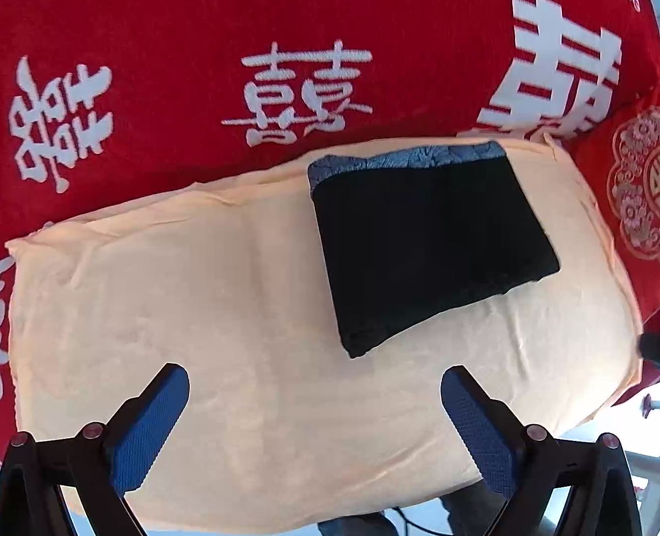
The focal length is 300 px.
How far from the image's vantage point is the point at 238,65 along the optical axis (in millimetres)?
277

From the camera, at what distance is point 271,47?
0.267m

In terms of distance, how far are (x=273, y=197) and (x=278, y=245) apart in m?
0.070

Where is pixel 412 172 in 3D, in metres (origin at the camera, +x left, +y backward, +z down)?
(-0.095, -0.325, -0.108)

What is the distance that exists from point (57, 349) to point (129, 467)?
1.339ft

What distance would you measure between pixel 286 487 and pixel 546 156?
674 mm

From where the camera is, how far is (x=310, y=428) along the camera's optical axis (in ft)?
0.991

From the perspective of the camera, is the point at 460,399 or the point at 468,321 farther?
the point at 468,321

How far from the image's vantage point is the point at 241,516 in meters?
0.275

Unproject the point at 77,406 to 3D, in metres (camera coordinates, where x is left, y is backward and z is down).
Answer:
(0.336, -0.270, 0.184)

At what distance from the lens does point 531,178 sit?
41.6 cm

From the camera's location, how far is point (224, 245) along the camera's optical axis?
36.5 centimetres

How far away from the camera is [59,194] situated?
306 millimetres

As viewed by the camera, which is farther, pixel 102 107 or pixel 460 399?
pixel 102 107

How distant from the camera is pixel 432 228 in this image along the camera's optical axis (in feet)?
0.996

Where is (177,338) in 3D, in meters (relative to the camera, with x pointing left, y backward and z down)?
(0.179, -0.320, 0.082)

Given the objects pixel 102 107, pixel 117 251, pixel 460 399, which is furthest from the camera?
pixel 117 251

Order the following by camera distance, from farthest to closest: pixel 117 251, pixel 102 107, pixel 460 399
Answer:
1. pixel 117 251
2. pixel 102 107
3. pixel 460 399

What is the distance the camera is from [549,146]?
44.2 centimetres

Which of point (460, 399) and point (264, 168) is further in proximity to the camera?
point (264, 168)

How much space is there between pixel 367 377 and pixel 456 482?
0.672ft

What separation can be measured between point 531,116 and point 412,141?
0.723ft

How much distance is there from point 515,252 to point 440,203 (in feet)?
0.340
